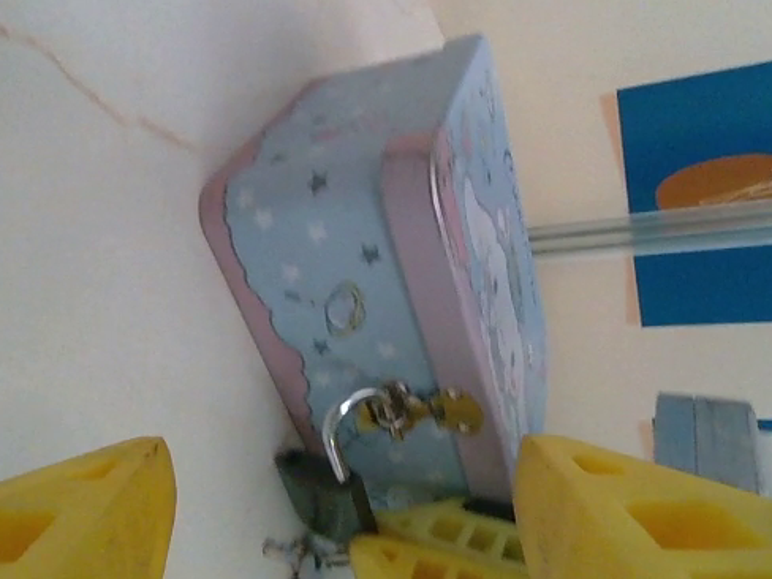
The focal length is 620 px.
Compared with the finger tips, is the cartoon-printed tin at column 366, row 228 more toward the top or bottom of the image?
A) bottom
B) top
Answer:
B) top
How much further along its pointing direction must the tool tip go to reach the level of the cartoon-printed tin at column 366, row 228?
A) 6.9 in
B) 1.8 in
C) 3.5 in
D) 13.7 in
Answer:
C) 3.5 in
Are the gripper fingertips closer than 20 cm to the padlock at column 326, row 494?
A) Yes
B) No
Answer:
A) Yes
